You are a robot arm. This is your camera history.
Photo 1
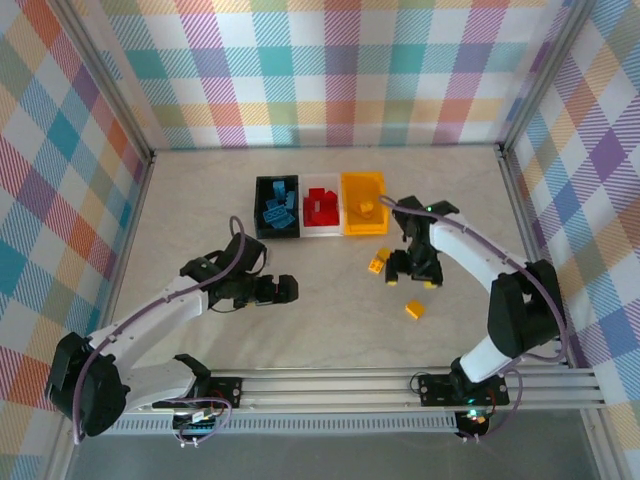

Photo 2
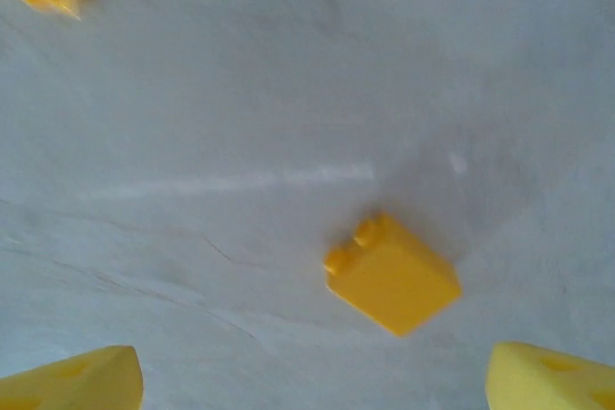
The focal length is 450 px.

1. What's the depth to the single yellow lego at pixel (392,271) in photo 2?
15.7 cm.
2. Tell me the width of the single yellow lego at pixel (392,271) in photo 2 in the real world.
4.3 cm.
